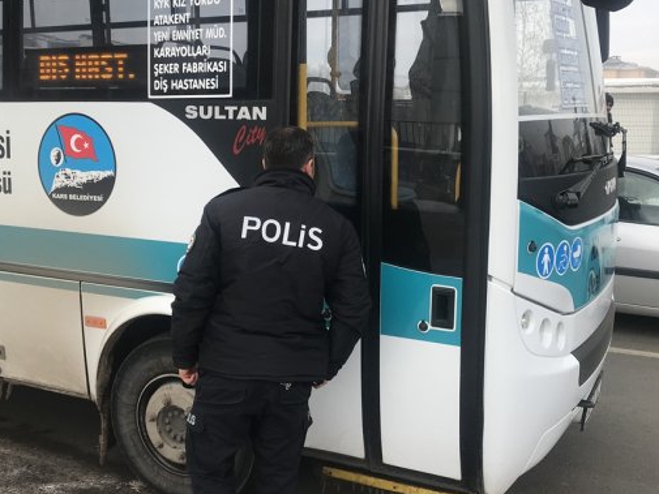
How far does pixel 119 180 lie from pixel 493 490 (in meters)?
2.20

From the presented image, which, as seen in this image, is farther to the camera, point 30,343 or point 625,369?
point 625,369

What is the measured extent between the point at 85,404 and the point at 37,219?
1.82 m

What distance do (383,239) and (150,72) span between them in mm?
1389

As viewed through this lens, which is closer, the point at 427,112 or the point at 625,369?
the point at 427,112

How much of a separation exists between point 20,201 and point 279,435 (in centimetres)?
206

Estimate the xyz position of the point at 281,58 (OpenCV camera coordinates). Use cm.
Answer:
(-21, -81, 357)

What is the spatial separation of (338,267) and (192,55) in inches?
53.0

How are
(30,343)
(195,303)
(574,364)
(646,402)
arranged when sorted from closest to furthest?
(195,303), (574,364), (30,343), (646,402)

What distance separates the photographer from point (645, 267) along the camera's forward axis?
296 inches

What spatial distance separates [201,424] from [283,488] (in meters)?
0.41

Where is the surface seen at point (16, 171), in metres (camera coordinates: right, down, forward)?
(-1.63, -0.39, 4.31)

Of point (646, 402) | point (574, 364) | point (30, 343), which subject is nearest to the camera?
point (574, 364)

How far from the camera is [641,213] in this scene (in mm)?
7664

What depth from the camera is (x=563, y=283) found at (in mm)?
3585

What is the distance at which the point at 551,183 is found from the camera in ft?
11.3

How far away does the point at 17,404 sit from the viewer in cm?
555

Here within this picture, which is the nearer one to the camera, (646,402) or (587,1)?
(587,1)

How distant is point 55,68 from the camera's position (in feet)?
13.6

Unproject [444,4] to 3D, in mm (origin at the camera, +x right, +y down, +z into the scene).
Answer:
(447, -947, 3251)

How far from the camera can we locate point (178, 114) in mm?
3830

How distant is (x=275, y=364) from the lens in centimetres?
306

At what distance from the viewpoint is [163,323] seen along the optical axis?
4068mm
